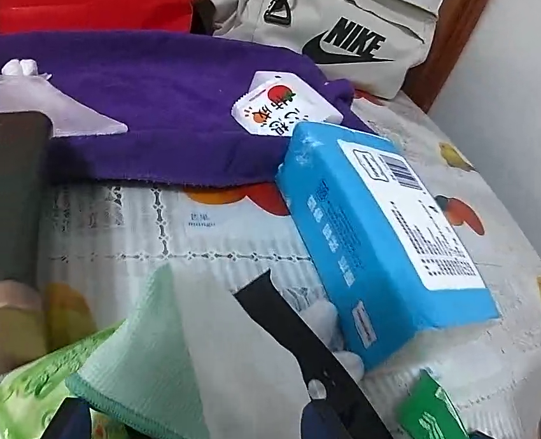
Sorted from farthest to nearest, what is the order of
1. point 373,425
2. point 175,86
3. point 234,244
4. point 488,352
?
point 175,86
point 488,352
point 234,244
point 373,425

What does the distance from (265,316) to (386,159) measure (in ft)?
0.47

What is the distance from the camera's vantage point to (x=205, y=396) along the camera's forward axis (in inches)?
4.38

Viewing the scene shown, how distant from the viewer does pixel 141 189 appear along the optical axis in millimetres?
239

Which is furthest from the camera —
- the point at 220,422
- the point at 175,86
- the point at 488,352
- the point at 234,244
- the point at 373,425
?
the point at 175,86

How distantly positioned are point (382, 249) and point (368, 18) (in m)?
0.41

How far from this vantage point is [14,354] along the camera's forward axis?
11.5 centimetres

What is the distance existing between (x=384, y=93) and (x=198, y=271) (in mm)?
473

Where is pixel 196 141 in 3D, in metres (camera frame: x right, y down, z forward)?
(-0.042, -0.048, 0.231)

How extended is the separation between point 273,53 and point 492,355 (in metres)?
0.37

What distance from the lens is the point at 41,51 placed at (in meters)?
0.30

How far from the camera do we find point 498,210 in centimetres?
46.5

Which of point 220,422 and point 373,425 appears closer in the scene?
point 220,422

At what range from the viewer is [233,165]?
251 millimetres

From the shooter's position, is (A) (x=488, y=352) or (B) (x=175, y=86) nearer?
(A) (x=488, y=352)

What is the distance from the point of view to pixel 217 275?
21.4 cm

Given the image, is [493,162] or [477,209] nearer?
[477,209]

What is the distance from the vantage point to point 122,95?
30.9 cm

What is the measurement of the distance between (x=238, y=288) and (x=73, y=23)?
359mm

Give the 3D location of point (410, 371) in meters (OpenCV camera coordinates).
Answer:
(0.088, 0.086, 0.215)

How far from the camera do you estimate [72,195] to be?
217 millimetres

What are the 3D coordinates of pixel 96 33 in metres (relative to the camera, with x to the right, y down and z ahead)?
(-0.157, -0.194, 0.330)

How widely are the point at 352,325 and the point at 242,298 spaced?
64 millimetres
